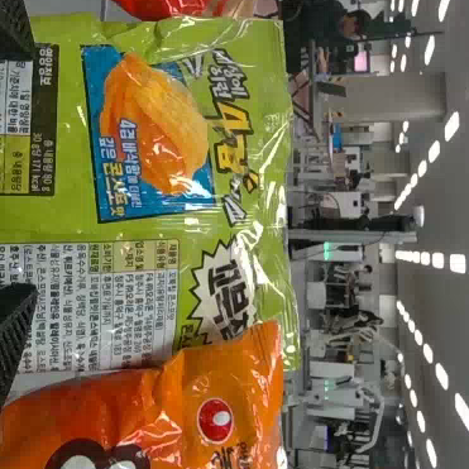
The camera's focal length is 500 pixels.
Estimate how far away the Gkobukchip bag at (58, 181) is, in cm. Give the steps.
Real size ≈ 13.8 cm
Opposite edges: (58, 17), (58, 369)
Size in pixels = 369 - 17 = 352 px
Depth = focal length · real size / size in pixels = 500 · 13.8 / 352 = 19.6 cm
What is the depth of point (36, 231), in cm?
18.3
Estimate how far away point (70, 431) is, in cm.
17.7
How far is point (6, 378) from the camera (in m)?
0.130
